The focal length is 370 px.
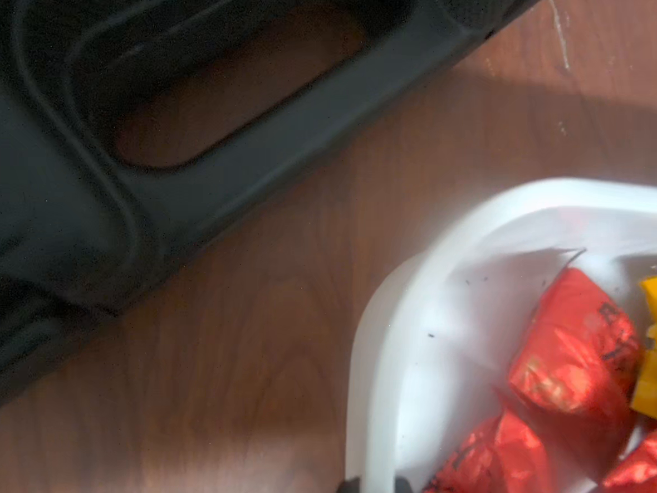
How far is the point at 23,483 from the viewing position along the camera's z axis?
11.2 centimetres

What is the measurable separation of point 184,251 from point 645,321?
18.4 centimetres

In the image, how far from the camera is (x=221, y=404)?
124mm

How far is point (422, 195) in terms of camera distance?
144 millimetres

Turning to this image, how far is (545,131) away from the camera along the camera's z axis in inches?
6.31

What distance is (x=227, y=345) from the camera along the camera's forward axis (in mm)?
125

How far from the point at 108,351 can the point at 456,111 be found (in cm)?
14.5

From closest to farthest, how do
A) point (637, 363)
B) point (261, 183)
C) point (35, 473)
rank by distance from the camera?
point (261, 183), point (35, 473), point (637, 363)

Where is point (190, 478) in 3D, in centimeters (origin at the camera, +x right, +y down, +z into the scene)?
(-4.3, 6.9, 12.0)

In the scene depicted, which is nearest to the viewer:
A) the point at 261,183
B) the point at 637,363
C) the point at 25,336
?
the point at 25,336

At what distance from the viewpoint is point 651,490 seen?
0.112m

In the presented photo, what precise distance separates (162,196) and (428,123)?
10.5 centimetres

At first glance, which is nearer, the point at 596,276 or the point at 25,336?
the point at 25,336

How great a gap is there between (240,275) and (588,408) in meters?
0.135

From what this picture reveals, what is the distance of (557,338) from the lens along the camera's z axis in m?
0.128

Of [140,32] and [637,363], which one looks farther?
[637,363]

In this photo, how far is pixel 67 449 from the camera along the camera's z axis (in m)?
0.114

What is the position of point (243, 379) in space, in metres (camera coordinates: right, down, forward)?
(-0.027, 0.042, 0.125)

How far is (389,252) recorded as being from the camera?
0.457ft

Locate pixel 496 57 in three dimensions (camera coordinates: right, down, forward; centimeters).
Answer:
(7.2, -7.5, 15.7)

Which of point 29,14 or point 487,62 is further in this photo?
point 487,62

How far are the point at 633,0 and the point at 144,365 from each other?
263 millimetres

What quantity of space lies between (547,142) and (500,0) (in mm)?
90
